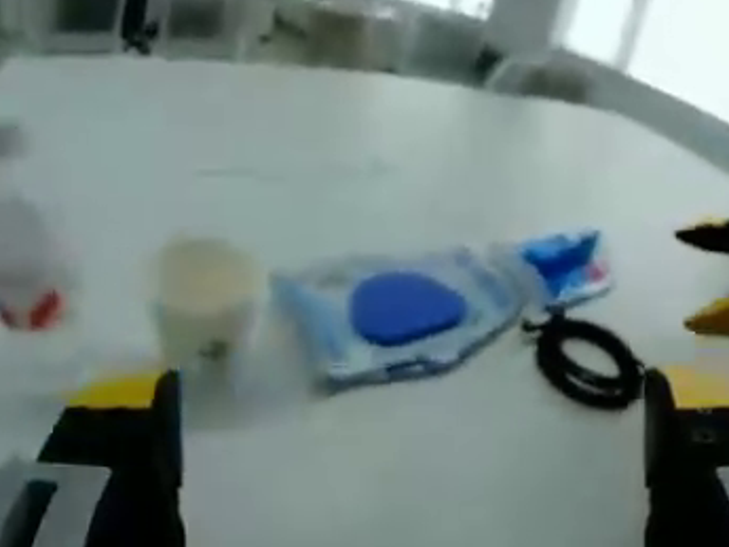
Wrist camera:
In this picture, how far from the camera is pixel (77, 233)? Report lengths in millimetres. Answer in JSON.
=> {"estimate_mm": 366}
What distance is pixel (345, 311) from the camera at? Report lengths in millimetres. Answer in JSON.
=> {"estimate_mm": 362}
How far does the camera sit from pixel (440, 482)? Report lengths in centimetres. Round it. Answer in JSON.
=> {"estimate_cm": 26}
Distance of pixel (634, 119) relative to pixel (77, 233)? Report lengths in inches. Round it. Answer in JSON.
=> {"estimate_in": 105}
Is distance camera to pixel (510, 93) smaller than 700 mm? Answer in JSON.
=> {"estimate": false}
